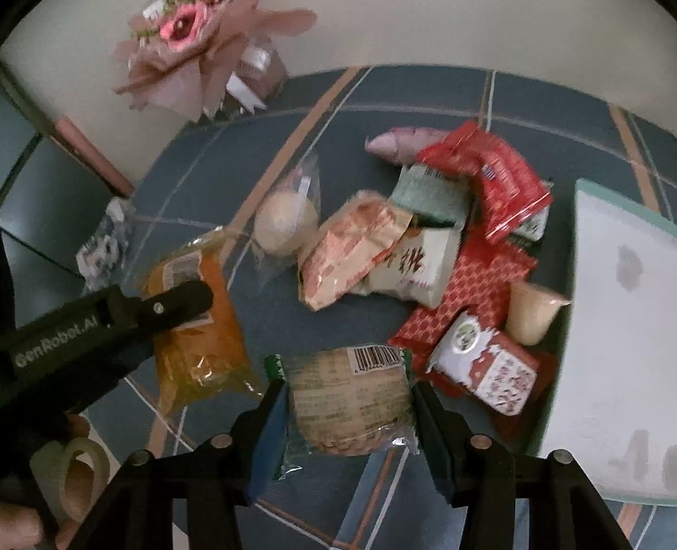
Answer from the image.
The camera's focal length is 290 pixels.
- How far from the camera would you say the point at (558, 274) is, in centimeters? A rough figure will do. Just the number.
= 17
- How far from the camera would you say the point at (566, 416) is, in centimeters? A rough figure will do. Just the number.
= 12
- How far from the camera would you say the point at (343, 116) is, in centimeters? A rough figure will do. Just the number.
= 33
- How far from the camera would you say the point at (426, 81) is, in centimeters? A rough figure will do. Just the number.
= 33
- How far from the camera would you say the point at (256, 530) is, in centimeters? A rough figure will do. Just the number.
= 15
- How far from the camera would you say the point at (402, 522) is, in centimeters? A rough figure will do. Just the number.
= 13
